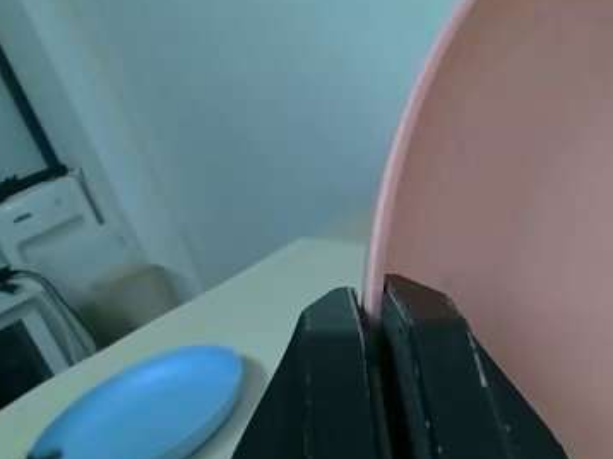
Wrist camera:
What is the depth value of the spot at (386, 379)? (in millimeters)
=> 80 millimeters.
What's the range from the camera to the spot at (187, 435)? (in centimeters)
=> 50.7 centimeters.
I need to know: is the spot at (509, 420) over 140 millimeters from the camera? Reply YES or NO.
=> NO.
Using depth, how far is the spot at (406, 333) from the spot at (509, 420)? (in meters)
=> 0.016 meters.
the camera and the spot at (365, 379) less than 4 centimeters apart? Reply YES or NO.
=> NO.
